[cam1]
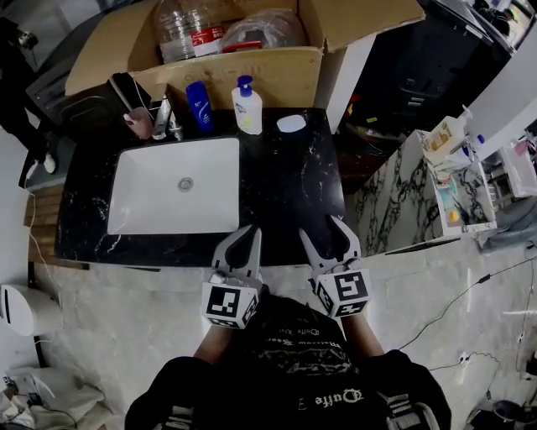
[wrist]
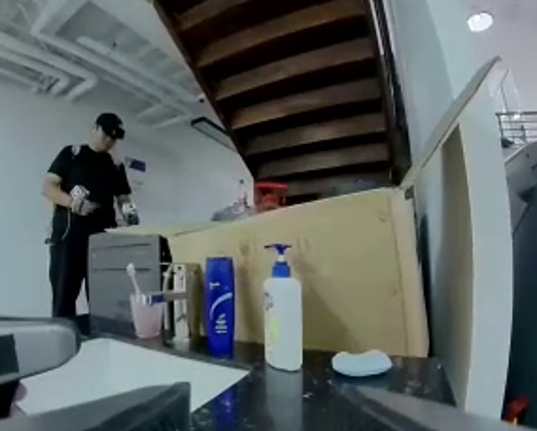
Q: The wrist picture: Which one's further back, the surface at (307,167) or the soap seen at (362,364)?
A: surface at (307,167)
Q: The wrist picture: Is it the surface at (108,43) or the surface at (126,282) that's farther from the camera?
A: surface at (108,43)
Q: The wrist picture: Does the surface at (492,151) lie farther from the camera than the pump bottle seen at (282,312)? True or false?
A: true
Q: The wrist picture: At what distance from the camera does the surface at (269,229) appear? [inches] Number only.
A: 20.8
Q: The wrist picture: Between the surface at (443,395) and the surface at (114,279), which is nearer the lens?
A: surface at (443,395)
